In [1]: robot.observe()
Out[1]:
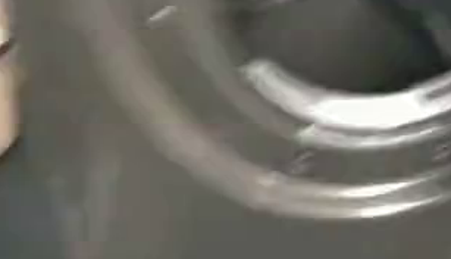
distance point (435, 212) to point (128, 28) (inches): 17
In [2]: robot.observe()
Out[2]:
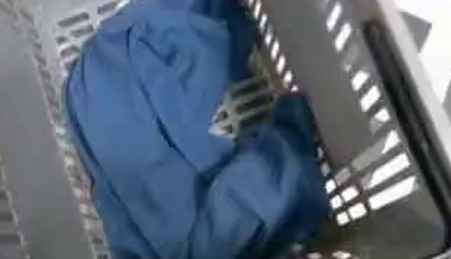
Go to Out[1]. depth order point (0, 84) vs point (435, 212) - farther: point (0, 84)
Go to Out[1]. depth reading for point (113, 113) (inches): 16
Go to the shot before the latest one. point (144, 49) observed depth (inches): 15
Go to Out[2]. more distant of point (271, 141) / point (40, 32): point (40, 32)
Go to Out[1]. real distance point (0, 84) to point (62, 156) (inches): 22
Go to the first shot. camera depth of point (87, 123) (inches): 16
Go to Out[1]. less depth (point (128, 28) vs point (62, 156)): point (128, 28)
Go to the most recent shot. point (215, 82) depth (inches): 22
